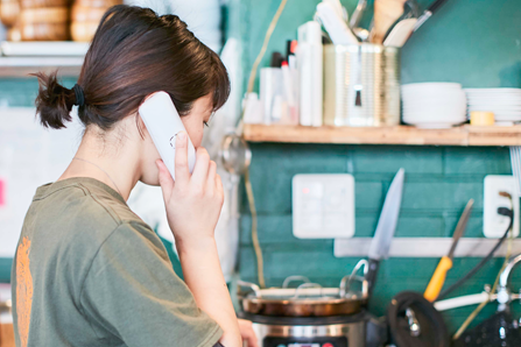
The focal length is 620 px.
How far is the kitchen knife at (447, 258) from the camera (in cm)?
157.3
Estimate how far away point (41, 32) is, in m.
1.660
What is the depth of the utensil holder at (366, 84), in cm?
148.5
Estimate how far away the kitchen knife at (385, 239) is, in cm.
156.1
